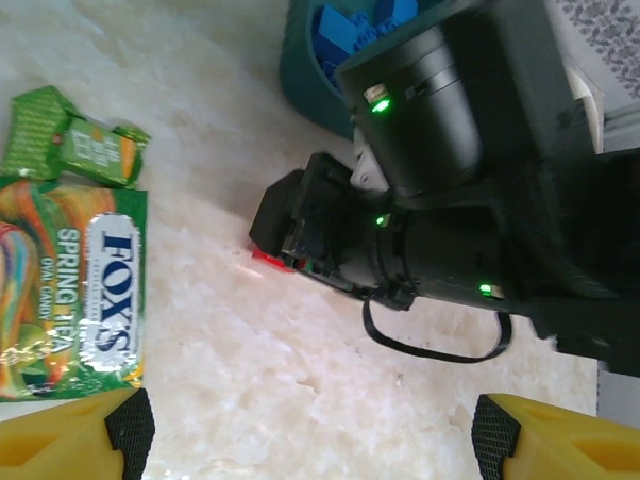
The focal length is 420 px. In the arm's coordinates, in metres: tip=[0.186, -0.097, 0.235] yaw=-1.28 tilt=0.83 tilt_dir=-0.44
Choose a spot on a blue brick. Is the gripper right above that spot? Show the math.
Blue brick: pixel (334, 32)
Spot straight below the gripper: (118, 347)
Gap right in the picture ≈ 0.157 m
Gap up in the picture ≈ 0.268 m
Picture right, in the arm's axes = (cos(yaw), sin(yaw)) = (cos(-1.28), sin(-1.28)) = (0.287, -0.958)
Picture up, in the arm's axes = (-sin(yaw), cos(yaw)) = (0.958, 0.287)
Move = gap right × picture right + gap up × picture up = 0.157 × (0.287, -0.958) + 0.268 × (0.958, 0.287) = (0.302, -0.073) m
New position = tip + move = (0.186, -0.097) + (0.302, -0.073) = (0.488, -0.170) m
Distance to move = √(0.302² + (-0.073)²) = 0.311 m
Lined up (within 0.02 m)? 0.311 ≥ 0.02, so no
